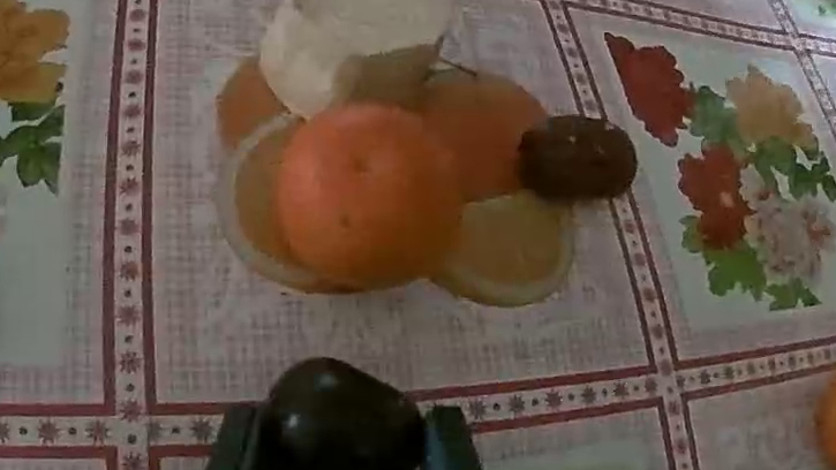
Operator: need width of the dark round fruit at (571, 156)
In centimeters, please. No need to be exact. Reply in plain English.
Robot: Just about 2 cm.
Operator: In this picture, how far from the camera is the dark round fruit at (571, 156), in centimeters? No need to be exact. Reply in plain English.
Robot: Its depth is about 16 cm.
